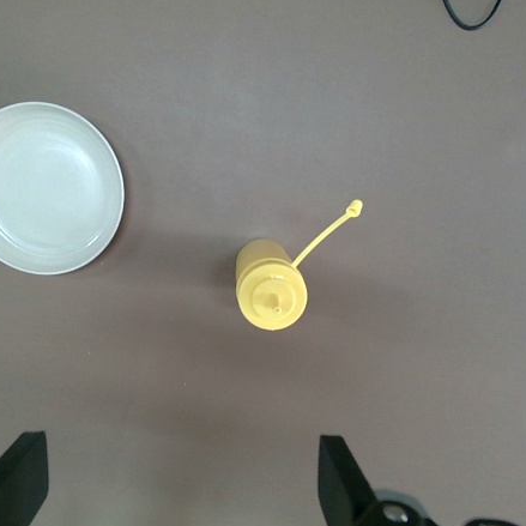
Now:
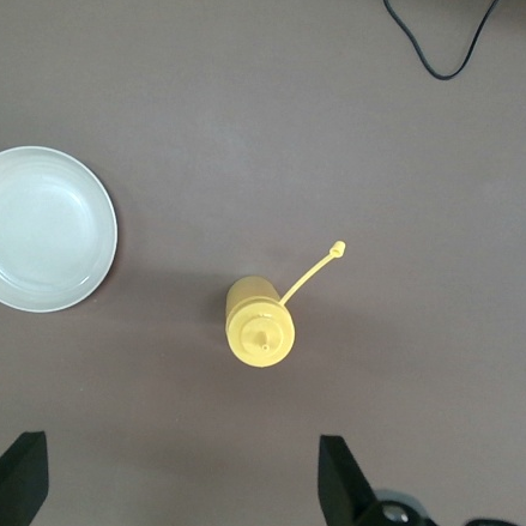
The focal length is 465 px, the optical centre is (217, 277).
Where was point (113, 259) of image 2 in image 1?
[120, 220]
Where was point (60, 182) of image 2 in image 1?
[65, 140]
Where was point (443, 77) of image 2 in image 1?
[470, 27]
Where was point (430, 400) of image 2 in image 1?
[442, 367]
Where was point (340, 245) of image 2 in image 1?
[357, 203]
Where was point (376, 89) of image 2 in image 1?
[397, 40]
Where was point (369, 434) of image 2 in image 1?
[378, 399]
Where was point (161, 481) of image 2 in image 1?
[169, 443]
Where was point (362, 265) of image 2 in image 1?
[376, 228]
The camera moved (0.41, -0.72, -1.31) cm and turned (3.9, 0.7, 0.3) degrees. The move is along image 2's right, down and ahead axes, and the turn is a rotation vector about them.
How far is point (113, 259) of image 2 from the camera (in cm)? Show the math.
In image 1: (120, 220)
Lens distortion: small
Without the rotation = (120, 220) rotated by (-3.9, -0.7, -0.3) degrees = (114, 252)
Parallax in y = 252 − 259 = -7 px, too small to triangulate
Depth by eye ≈ 57.8 cm
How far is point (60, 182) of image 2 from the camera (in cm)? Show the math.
In image 1: (65, 140)
Lens distortion: small
Without the rotation = (65, 140) rotated by (-3.9, -0.7, -0.3) degrees = (61, 174)
Parallax in y = 174 − 182 = -8 px, too small to triangulate
Depth by eye ≈ 56.5 cm
